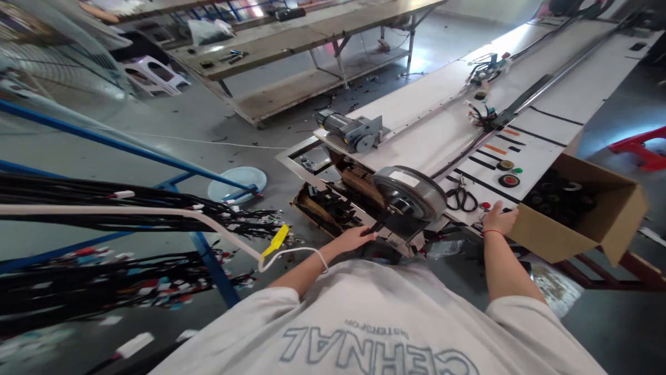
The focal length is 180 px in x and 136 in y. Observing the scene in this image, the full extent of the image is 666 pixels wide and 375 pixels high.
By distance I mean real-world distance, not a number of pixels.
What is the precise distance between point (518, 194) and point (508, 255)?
1.030 ft

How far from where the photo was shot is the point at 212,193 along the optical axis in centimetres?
208.6

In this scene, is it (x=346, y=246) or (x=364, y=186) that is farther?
(x=364, y=186)

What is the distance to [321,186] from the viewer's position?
665 millimetres

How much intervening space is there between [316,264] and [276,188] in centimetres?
161.0

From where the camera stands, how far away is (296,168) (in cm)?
74.7

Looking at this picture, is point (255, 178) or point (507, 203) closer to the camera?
point (507, 203)

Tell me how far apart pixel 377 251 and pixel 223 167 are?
1907mm

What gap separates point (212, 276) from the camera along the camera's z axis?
3.081ft

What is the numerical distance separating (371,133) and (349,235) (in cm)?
46.2

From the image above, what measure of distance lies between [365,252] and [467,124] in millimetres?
1143

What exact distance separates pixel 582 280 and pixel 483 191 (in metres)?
1.06

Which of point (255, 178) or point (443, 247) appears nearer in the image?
point (443, 247)

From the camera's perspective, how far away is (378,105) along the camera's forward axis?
2.608 ft

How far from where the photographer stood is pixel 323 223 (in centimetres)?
106.0

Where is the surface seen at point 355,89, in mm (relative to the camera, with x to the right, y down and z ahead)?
(302, -1676, 2220)

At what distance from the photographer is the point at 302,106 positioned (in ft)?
7.45

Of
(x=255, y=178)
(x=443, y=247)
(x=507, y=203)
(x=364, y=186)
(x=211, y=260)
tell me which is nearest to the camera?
(x=507, y=203)

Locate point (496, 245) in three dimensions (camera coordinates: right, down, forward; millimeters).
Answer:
(375, 182, 332)

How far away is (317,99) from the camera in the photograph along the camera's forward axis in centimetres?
227.3

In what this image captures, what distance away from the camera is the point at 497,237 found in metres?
0.35

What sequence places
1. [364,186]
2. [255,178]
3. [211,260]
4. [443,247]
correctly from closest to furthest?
[364,186], [211,260], [443,247], [255,178]

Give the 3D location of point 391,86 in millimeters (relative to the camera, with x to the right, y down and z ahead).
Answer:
(710, -1637, 1997)
